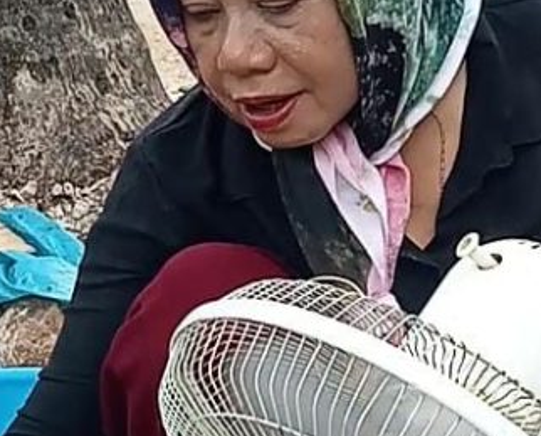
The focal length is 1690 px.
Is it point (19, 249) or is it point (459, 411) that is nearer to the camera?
point (459, 411)

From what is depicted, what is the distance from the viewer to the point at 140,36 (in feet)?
13.2

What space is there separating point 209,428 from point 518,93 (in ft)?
2.49

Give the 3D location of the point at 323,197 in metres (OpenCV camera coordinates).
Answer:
(0.06, -0.02, 1.91)

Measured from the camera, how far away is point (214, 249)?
1897 millimetres

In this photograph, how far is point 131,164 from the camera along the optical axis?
1.98 meters

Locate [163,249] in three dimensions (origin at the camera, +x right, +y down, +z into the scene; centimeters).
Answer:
(-12, 4, 198)

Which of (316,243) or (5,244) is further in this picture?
(5,244)

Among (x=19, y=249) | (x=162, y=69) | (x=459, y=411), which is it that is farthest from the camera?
(x=162, y=69)

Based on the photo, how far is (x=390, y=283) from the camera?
195cm

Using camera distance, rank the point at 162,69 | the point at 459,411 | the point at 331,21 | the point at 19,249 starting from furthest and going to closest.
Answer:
the point at 162,69
the point at 19,249
the point at 331,21
the point at 459,411

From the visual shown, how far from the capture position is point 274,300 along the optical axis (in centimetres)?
139

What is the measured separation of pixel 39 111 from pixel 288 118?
207cm

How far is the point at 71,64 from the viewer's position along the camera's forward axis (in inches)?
150

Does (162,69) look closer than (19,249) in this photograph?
No

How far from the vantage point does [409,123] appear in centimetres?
192

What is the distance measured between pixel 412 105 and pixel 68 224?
1.94m

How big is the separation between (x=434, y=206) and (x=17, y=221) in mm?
1704

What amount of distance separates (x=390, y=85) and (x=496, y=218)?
26 centimetres

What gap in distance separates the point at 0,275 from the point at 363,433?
6.74 feet

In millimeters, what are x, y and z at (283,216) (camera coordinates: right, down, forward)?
(15, -2, 1995)

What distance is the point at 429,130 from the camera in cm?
201

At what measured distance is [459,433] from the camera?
4.09 ft
